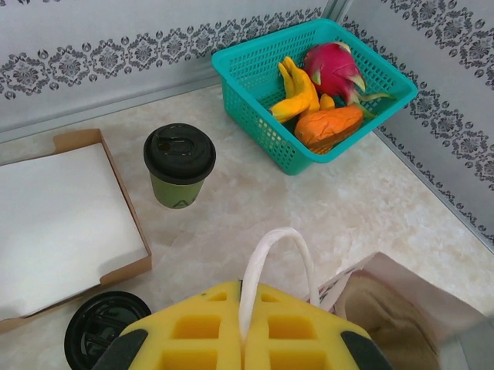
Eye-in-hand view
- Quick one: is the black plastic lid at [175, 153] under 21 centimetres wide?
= yes
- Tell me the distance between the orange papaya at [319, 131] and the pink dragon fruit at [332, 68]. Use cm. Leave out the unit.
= 18.0
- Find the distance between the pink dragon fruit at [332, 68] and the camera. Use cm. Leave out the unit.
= 59.9
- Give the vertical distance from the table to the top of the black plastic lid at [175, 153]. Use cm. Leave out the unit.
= 12.7
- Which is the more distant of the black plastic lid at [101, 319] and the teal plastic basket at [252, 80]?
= teal plastic basket
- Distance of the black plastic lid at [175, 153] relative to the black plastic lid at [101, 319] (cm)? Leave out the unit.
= 20.6
